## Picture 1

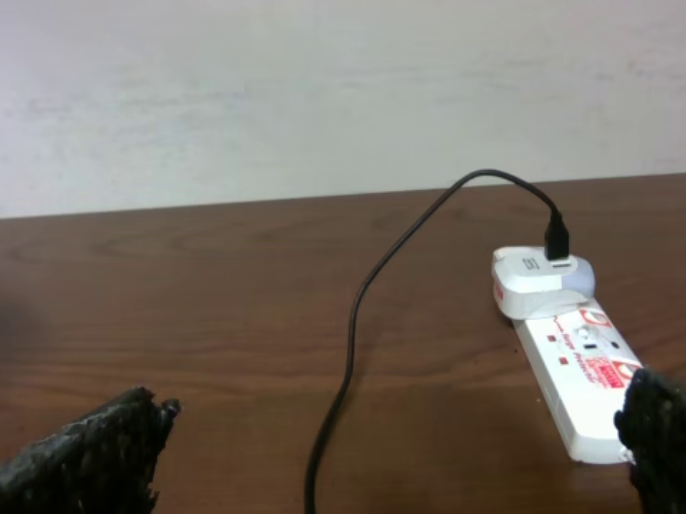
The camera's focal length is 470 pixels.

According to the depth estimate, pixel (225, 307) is 44 cm from the camera.
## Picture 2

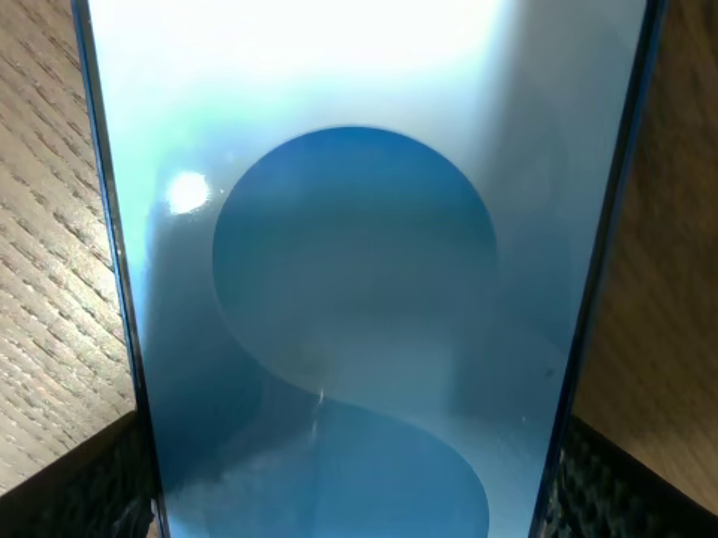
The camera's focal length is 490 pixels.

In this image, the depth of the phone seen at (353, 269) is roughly 8 cm.
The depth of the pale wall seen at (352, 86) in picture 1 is 56 cm.
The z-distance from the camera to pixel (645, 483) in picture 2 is 7 cm.
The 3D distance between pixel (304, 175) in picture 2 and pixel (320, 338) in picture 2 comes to 3 cm.
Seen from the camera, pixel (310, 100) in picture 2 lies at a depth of 7 cm.
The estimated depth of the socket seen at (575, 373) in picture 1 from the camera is 29 cm.
